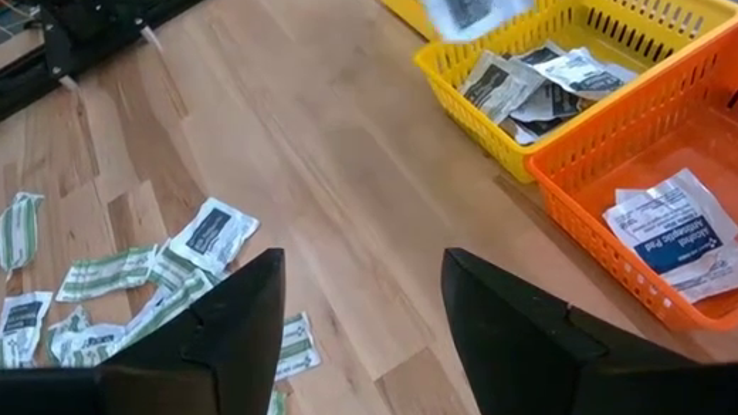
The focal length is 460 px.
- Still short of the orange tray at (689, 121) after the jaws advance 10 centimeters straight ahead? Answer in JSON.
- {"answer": true}
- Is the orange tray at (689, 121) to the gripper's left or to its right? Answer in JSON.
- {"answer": "right"}
